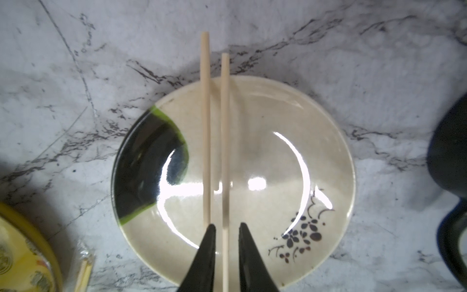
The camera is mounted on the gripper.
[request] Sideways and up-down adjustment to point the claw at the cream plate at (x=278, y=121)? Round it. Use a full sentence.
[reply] To aim the arm at the cream plate at (x=278, y=121), jog it 1 inch right and 2 inches up.
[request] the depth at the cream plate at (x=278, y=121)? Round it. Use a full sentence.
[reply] Seen from the camera, the cream plate at (x=278, y=121) lies at a depth of 4 inches.
